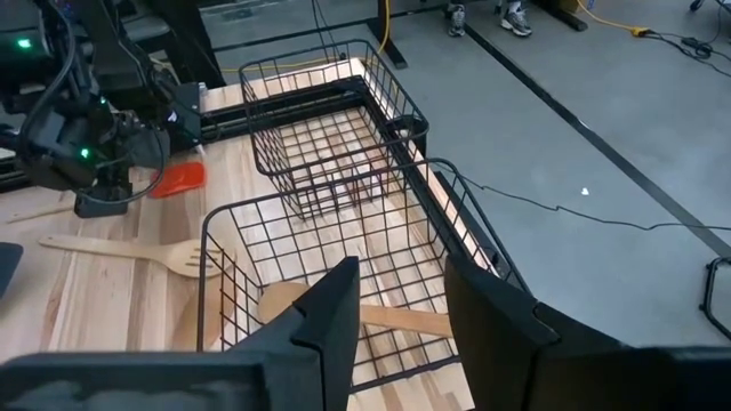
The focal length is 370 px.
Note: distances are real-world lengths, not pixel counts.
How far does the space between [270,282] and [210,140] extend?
0.330 metres

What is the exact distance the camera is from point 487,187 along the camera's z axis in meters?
1.734

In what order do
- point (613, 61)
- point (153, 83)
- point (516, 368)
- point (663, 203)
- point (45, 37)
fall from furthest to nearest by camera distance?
point (613, 61) > point (663, 203) > point (153, 83) > point (45, 37) > point (516, 368)

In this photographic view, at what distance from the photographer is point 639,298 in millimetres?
1326

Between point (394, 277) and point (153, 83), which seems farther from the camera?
point (153, 83)

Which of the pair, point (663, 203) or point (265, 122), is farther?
point (663, 203)

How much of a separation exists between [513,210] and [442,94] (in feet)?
3.234

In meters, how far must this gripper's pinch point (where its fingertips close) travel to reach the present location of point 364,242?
0.399

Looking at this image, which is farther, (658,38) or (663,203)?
(658,38)

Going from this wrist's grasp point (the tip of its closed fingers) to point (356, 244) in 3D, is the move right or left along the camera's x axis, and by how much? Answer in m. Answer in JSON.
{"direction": "left", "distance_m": 0.031}

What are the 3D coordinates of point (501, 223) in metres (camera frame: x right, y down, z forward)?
(0.561, 0.079, 1.590)

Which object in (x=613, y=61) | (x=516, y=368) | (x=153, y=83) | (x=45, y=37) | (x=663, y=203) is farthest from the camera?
(x=613, y=61)

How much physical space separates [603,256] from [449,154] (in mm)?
833

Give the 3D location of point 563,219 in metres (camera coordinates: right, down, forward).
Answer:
(0.828, 0.064, 1.585)

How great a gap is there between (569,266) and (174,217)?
55.08 inches

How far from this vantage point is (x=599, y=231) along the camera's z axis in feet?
5.037

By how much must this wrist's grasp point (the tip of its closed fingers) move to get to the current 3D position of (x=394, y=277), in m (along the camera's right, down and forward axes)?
(0.018, 0.075, 0.361)

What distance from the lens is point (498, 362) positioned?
72 mm

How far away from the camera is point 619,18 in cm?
283.5

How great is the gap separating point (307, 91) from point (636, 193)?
5.401ft

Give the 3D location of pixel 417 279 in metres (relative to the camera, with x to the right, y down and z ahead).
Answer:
(0.057, 0.094, 0.467)

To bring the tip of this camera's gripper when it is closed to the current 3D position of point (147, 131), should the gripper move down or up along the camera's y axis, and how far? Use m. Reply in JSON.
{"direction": "up", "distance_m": 0.122}

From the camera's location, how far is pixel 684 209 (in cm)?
159.6

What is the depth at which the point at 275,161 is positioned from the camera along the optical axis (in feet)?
2.052

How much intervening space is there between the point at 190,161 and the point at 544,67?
247.5 centimetres

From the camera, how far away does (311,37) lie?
2.814 metres

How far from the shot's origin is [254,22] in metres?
3.037
